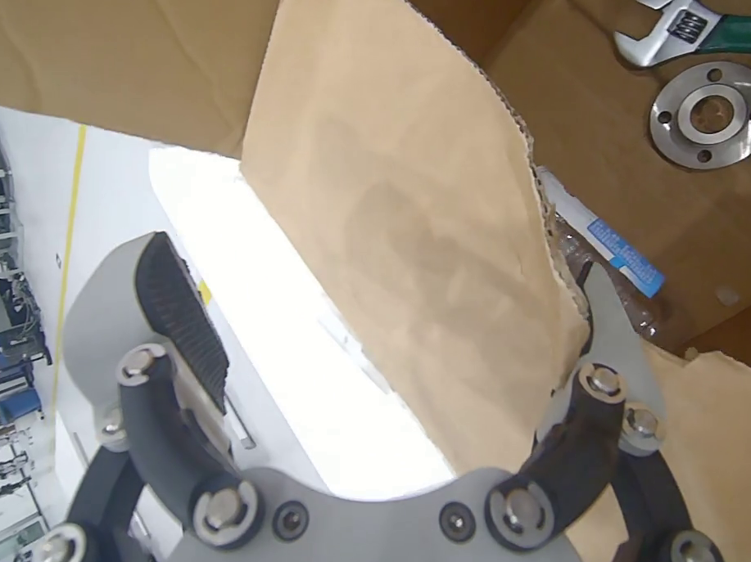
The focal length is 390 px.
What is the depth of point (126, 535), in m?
0.07
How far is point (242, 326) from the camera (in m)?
0.54
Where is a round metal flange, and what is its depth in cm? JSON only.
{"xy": [696, 138], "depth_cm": 21.1}
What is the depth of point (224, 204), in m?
0.50
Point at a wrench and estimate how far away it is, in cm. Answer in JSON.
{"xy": [685, 27], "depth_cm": 20.4}
